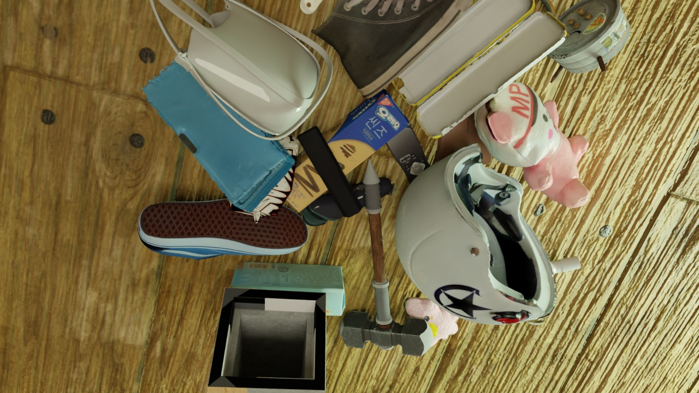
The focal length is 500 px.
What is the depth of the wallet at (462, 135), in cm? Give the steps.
Edges: (434, 159), (491, 159)
Actual span ≈ 8.5 cm
Span in the image = 491 − 434 = 57 px
Depth = focal length × actual span / span in the image = 500 × 8.5 / 57 = 74.6 cm
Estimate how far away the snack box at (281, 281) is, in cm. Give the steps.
Edges: (231, 284), (345, 291)
Actual span ≈ 17.8 cm
Span in the image = √((345 − 231)² + (291 − 284)²) = 114 px
Depth = focal length × actual span / span in the image = 500 × 17.8 / 114 = 78.1 cm
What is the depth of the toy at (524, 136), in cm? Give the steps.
Edges: (476, 110), (587, 199)
Actual span ≈ 19.9 cm
Span in the image = √((587 − 476)² + (199 − 110)²) = 142 px
Depth = focal length × actual span / span in the image = 500 × 19.9 / 142 = 70.1 cm
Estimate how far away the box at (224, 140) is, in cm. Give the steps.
Edges: (160, 71), (271, 190)
Actual span ≈ 20.4 cm
Span in the image = √((271 − 160)² + (190 − 71)²) = 163 px
Depth = focal length × actual span / span in the image = 500 × 20.4 / 163 = 62.6 cm
